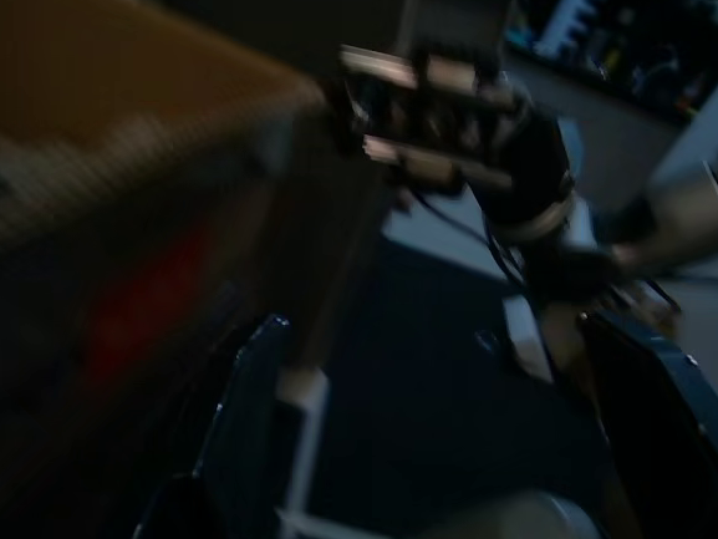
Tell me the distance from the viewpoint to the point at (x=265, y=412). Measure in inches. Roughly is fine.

4 inches

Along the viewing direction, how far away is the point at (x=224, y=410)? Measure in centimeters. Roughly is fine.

7 centimeters

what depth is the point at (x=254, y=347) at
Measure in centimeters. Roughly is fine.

9 centimeters

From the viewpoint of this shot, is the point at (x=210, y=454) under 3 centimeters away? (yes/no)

no

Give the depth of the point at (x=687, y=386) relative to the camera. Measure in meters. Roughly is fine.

0.07 meters

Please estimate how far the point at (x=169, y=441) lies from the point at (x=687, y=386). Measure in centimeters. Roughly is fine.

8 centimeters

